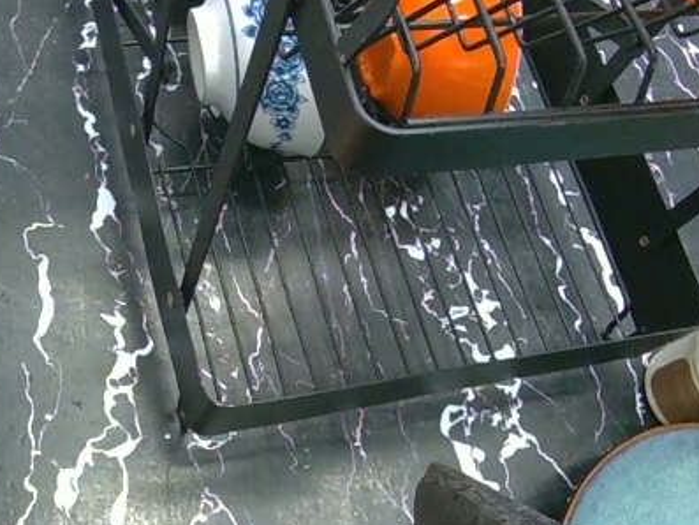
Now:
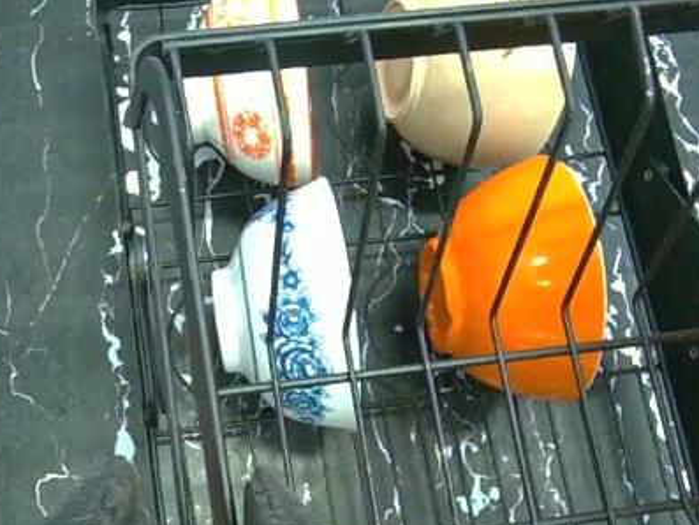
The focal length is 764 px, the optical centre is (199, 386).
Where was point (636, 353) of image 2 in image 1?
hidden
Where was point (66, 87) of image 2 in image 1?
out of view
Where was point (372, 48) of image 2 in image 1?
out of view
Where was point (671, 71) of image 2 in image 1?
out of view
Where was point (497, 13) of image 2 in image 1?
out of view
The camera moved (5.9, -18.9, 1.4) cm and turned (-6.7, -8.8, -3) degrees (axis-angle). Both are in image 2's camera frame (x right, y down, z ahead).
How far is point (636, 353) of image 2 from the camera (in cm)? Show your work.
Same point in image 1: hidden, so can't triangulate
Estimated depth ≈ 43.3 cm
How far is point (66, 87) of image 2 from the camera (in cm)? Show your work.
Same point in image 1: out of view, so can't triangulate
Estimated depth ≈ 45.1 cm
